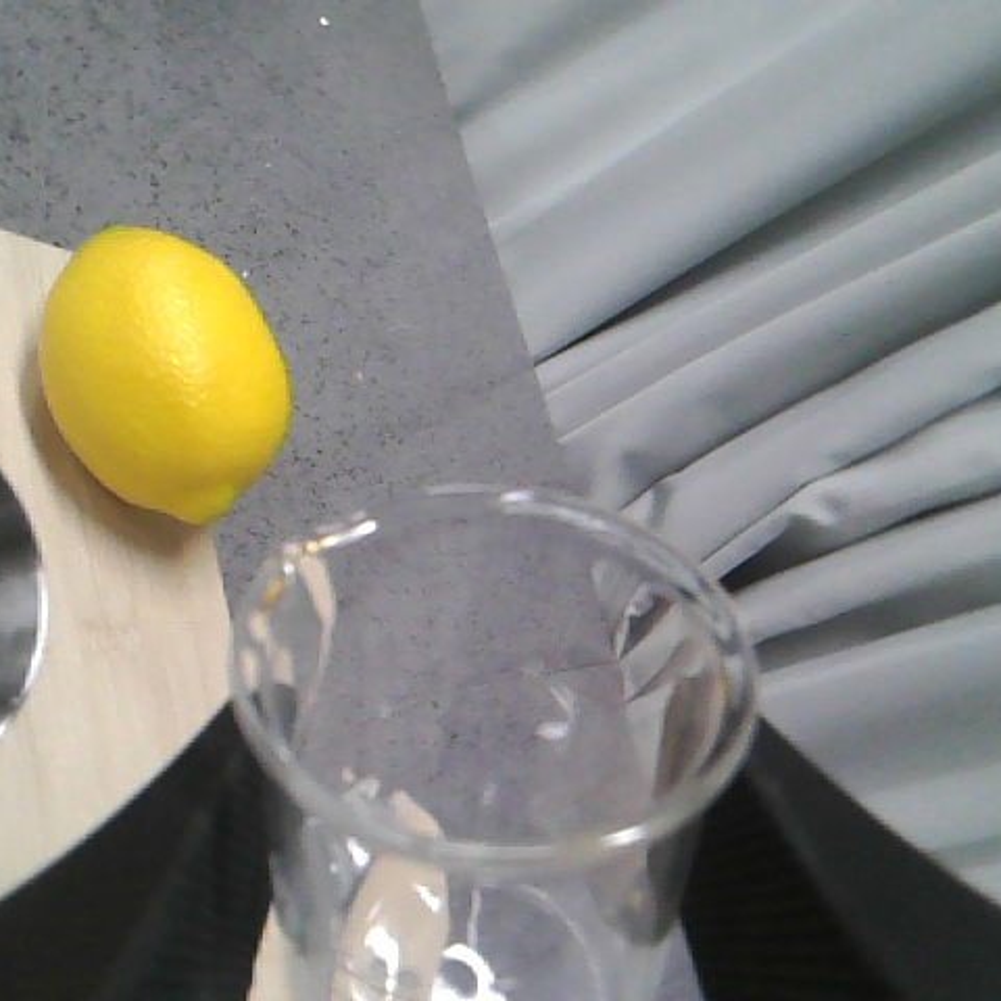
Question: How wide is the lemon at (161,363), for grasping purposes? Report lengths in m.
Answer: I'd put it at 0.077 meters.

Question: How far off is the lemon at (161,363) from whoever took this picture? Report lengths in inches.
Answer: The depth is 10.8 inches.

